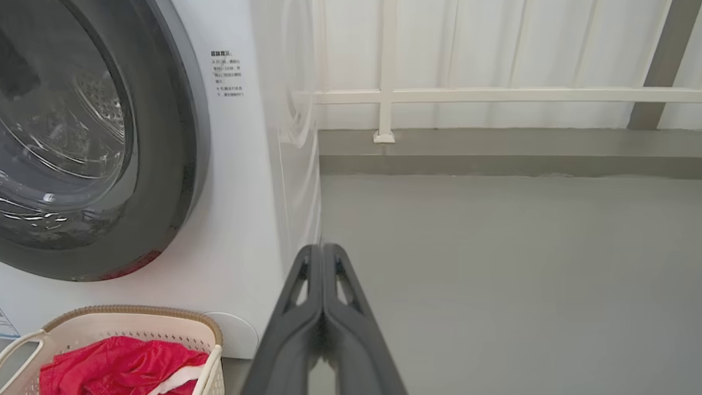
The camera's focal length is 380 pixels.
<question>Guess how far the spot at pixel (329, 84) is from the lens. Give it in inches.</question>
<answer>It's about 55.3 inches away.</answer>
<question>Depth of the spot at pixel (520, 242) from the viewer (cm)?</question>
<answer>Looks like 98.9 centimeters.</answer>
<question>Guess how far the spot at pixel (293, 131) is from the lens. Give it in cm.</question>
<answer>58.1 centimeters from the camera.</answer>
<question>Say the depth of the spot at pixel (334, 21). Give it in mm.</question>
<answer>Looks like 1316 millimeters.</answer>
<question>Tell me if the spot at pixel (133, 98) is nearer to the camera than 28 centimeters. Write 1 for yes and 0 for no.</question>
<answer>0</answer>
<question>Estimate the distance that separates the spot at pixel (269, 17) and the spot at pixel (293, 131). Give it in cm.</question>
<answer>Straight line: 17.9 centimeters.</answer>
